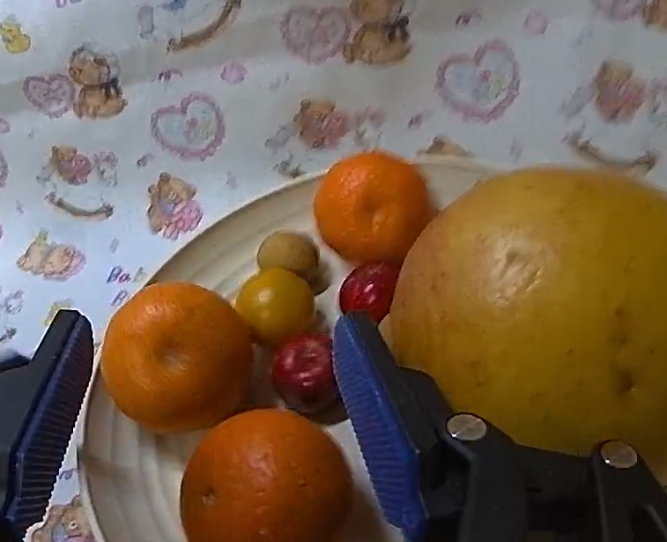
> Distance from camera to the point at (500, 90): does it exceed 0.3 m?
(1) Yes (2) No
2
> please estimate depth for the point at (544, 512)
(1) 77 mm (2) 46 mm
1
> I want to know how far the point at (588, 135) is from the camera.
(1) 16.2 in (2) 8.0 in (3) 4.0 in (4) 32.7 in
2
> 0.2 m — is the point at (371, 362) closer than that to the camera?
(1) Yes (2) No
1
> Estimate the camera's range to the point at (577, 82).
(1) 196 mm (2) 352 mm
1
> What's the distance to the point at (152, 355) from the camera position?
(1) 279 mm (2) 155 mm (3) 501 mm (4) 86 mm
2
